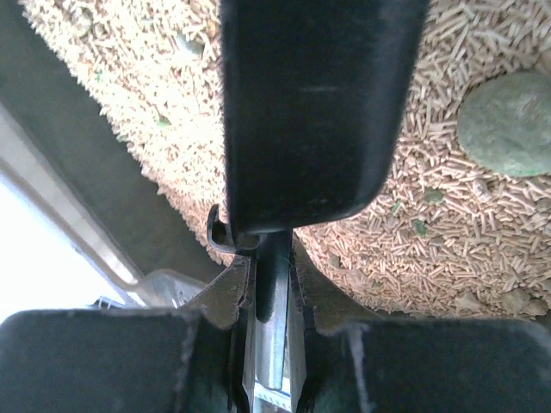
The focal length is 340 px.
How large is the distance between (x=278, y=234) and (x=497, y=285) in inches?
4.44

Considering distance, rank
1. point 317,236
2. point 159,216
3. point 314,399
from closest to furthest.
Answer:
1. point 314,399
2. point 317,236
3. point 159,216

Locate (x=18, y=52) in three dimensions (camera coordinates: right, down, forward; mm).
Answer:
(-129, -77, 166)

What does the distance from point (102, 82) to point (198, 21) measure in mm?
73

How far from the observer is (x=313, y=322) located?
7.3cm

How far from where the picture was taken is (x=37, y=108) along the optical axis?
17.7 cm

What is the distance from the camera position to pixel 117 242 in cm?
22.2

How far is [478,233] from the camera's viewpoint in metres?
0.14

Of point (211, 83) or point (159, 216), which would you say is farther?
point (159, 216)

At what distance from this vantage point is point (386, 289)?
195 millimetres

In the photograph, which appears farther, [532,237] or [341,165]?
[532,237]

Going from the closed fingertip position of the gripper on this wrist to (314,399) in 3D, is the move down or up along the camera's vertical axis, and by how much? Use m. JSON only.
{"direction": "down", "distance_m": 0.022}

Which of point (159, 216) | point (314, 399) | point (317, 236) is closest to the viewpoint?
point (314, 399)

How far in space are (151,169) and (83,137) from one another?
0.138 ft

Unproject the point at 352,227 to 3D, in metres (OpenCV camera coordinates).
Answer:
(0.037, 0.011, 0.169)

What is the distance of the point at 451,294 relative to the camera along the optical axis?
6.78 inches

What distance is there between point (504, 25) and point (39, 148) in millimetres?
215

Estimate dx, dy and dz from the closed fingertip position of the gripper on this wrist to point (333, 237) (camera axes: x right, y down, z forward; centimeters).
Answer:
(3.2, 0.0, 3.3)

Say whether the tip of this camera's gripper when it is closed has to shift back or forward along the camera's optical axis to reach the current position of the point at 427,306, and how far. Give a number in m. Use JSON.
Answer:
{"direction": "forward", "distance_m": 0.037}

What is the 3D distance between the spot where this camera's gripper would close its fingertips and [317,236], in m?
0.04

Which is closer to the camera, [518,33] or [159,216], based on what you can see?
[518,33]

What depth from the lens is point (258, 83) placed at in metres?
0.06

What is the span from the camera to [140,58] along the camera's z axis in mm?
155

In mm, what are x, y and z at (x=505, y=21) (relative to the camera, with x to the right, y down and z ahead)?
(64, -52, 94)

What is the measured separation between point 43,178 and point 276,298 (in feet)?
0.50

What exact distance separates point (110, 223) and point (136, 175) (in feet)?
0.12

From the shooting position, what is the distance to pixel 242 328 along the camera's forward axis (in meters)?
0.07
